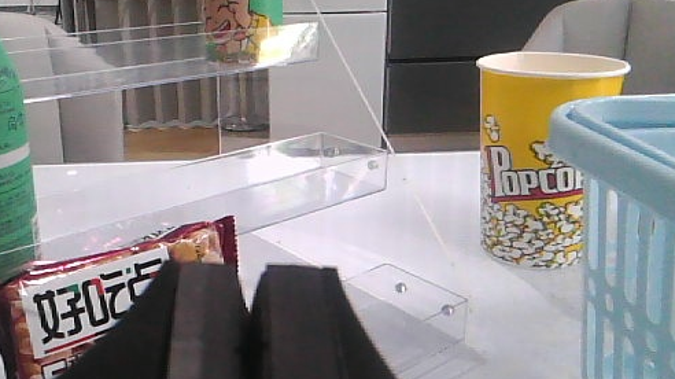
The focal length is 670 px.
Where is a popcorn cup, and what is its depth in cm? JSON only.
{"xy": [531, 192], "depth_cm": 57.4}
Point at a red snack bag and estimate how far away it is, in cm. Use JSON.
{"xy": [47, 313], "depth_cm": 32.6}
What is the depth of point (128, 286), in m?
0.35
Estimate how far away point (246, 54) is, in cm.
50.8
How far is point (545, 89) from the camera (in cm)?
53.9
